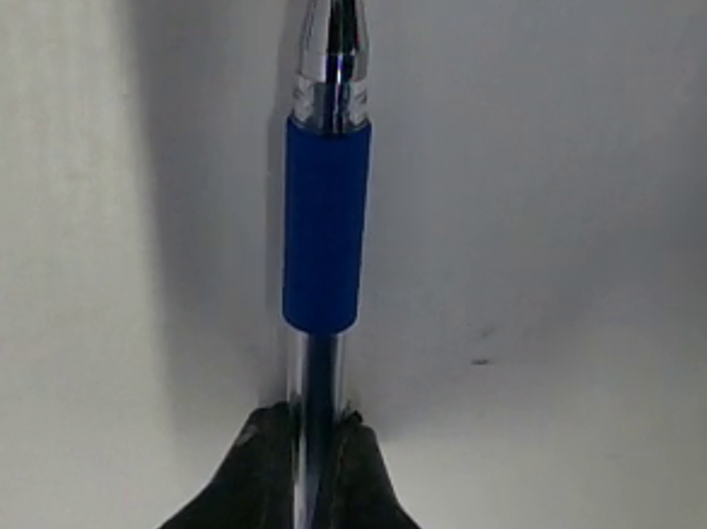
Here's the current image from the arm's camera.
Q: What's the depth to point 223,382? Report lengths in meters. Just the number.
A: 0.148
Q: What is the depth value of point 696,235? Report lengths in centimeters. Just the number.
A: 13.1
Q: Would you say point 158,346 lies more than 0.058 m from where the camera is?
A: Yes
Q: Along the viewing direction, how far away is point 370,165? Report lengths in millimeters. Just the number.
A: 126
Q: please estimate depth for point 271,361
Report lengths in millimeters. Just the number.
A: 145
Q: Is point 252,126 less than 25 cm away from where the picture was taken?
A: Yes
